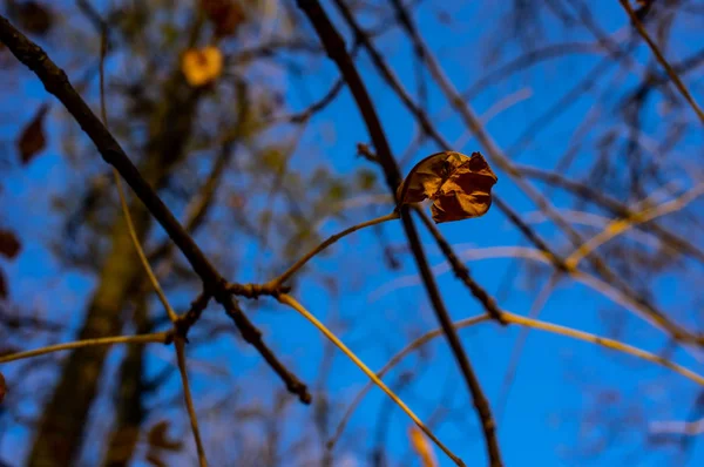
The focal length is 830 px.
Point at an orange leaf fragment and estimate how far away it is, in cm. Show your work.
Position in the image: (451, 185)
Edges: (400, 185), (493, 185)
Size in pixels = 493 - 400 = 93 px
Actual size ~ 4.0 cm
Depth = focal length * actual size / size in pixels = 830 * 4.0 / 93 = 35.7 cm
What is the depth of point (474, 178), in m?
0.358
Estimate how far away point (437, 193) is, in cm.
36.0
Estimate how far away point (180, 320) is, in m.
0.431
